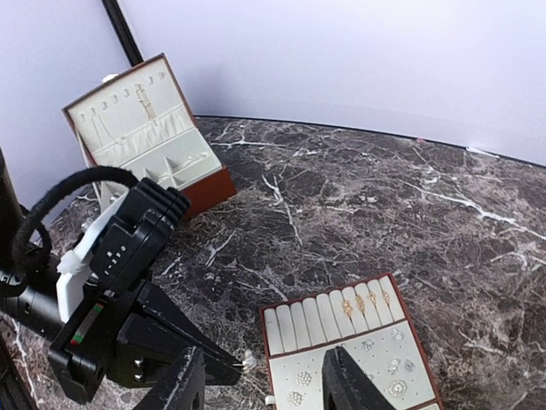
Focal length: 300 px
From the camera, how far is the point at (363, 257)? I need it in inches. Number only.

14.6

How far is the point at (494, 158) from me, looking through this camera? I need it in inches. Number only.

16.9

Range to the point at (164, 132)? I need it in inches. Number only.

22.8

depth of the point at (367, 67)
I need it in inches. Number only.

19.3

